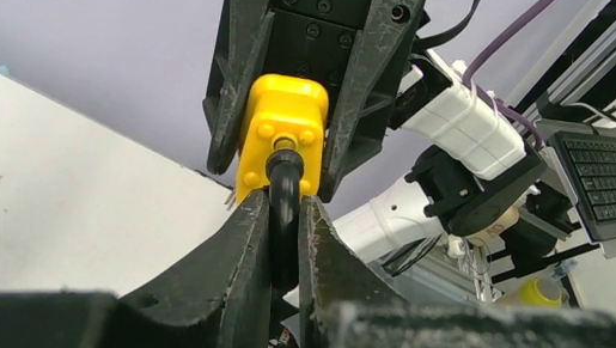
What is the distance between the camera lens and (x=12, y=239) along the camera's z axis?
626 millimetres

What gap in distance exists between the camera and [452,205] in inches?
21.41

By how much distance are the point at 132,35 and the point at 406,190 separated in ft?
1.586

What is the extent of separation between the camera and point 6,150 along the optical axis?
0.703 metres

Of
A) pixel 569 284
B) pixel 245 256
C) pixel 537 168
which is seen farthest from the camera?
pixel 569 284

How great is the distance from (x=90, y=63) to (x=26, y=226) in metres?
0.292

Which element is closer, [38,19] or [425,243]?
[38,19]

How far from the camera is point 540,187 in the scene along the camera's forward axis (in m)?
1.290

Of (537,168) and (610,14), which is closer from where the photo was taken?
(537,168)

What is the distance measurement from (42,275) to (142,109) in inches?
13.03

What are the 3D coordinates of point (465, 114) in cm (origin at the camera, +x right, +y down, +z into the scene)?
(13.1, -5.0, 42.7)

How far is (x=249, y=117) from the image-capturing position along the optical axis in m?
0.163

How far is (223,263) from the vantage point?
92mm

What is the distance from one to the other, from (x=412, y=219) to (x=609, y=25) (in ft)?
1.387

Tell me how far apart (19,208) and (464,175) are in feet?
1.788

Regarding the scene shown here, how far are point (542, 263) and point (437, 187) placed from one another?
123.3 cm

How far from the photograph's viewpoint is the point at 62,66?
81.9 centimetres

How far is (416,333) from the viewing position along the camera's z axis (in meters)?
0.033

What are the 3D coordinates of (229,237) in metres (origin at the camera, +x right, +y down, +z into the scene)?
(-0.016, 0.013, 0.107)

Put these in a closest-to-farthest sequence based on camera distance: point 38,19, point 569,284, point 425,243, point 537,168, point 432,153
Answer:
point 537,168, point 432,153, point 38,19, point 425,243, point 569,284

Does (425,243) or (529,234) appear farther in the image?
(529,234)

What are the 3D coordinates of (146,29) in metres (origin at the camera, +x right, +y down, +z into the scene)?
(-0.243, -0.218, 0.765)

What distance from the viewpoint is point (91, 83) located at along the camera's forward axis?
0.832 m
